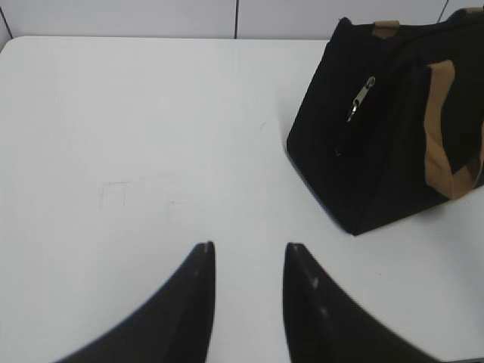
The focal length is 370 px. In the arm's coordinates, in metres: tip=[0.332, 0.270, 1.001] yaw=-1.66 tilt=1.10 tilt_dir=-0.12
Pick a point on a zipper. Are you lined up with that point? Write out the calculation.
Zipper: at (360, 98)
Spot straight below the gripper: below the image
Gap right in the image ≈ 0.109 m
Gap up in the image ≈ 0.227 m
Image right, in the arm's axes = (cos(yaw), sin(yaw)) = (cos(-1.66), sin(-1.66)) = (-0.089, -0.996)
Image up, in the arm's axes = (-sin(yaw), cos(yaw)) = (0.996, -0.089)
Move = gap right × image right + gap up × image up = 0.109 × (-0.089, -0.996) + 0.227 × (0.996, -0.089) = (0.216, -0.129) m
Goal = tip + move = (0.332, 0.270) + (0.216, -0.129) = (0.548, 0.141) m
Distance to move = √(0.216² + (-0.129)²) = 0.252 m
Lined up (within 0.02 m)? 0.252 ≥ 0.02, so no
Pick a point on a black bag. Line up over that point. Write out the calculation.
Black bag: at (377, 144)
Spot straight below the gripper: below the image
Gap right in the image ≈ 0.129 m
Gap up in the image ≈ 0.197 m
Image right, in the arm's axes = (cos(yaw), sin(yaw)) = (cos(-1.66), sin(-1.66)) = (-0.089, -0.996)
Image up, in the arm's axes = (-sin(yaw), cos(yaw)) = (0.996, -0.089)
Move = gap right × image right + gap up × image up = 0.129 × (-0.089, -0.996) + 0.197 × (0.996, -0.089) = (0.185, -0.146) m
Goal = tip + move = (0.332, 0.270) + (0.185, -0.146) = (0.517, 0.124) m
Distance to move = √(0.185² + (-0.146)²) = 0.236 m
Lined up already (within 0.02 m)? 0.236 ≥ 0.02, so no
